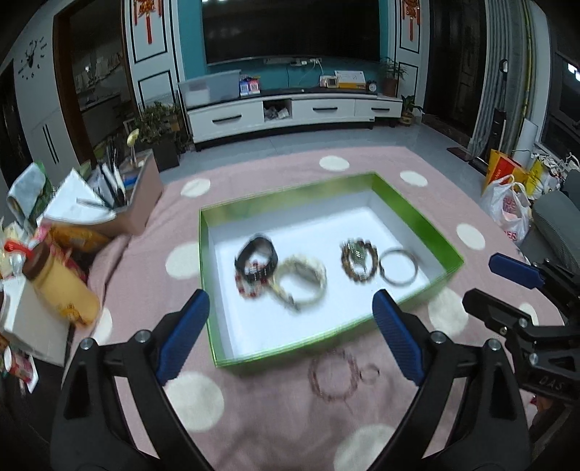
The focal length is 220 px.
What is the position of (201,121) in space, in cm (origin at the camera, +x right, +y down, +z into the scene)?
(-69.7, -85.4, 151.0)

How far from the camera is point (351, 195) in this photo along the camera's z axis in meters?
0.35

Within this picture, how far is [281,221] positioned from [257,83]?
1.69 m

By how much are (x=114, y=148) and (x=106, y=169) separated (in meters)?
0.07

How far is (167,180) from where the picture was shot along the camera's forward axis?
140.3 centimetres

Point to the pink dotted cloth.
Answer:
(276, 428)

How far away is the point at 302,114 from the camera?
1.71m

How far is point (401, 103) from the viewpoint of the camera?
1831 mm

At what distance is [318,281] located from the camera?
26.2cm

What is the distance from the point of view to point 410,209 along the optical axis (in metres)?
0.28

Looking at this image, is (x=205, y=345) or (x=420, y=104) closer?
(x=205, y=345)

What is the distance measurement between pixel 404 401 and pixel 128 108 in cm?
417.2

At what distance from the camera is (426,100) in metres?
2.12

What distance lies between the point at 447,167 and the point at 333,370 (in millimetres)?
1879

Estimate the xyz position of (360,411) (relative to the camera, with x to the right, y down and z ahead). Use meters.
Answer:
(0.071, 0.182, 0.159)

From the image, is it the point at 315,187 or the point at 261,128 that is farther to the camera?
the point at 261,128

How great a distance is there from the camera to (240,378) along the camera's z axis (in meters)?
0.19

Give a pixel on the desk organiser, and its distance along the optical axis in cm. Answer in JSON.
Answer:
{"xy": [140, 203], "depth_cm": 35.6}

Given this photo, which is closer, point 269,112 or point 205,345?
point 205,345
